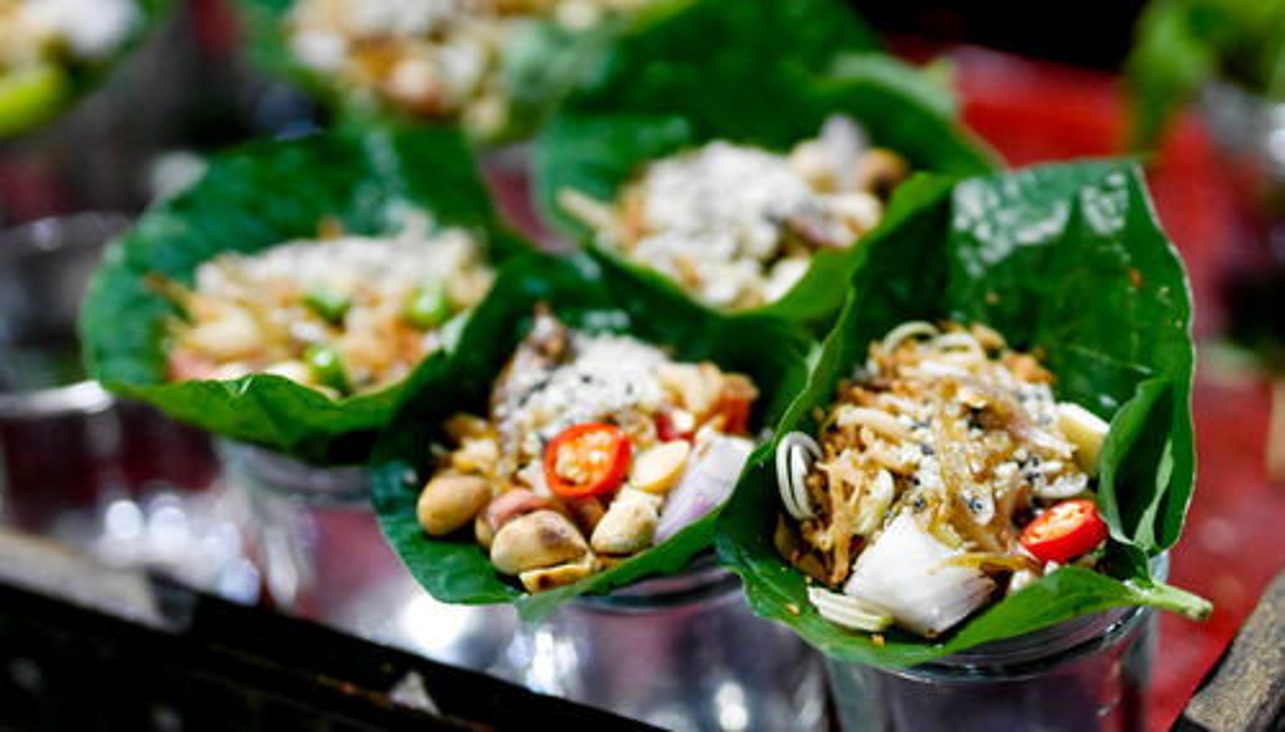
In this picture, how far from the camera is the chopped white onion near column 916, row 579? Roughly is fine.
Estimated at 27 cm.
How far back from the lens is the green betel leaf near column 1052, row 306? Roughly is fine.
Looks like 33 cm.
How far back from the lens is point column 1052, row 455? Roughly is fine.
I'd say 29 cm.
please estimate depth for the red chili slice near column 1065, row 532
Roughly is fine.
Looks like 28 cm.
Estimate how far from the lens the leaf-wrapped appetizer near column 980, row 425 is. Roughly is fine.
The leaf-wrapped appetizer near column 980, row 425 sits about 30 cm away.
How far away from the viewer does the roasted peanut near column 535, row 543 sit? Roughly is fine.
Close to 29 cm.
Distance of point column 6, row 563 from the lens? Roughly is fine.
The camera is 33 cm from point column 6, row 563.
